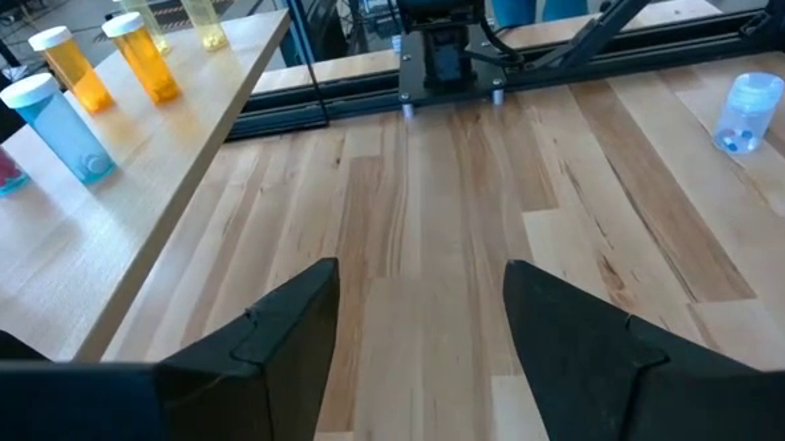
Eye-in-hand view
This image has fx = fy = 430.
If only the left half of the picture were kept, would the white cap at pixel column 37, row 87 be cropped out? Return JSON.
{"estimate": "no"}
Relative to the gripper in the camera image, which side does the yellow bottle at pixel column 124, row 28 leave unoccupied, left or right? Return JSON.
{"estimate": "right"}
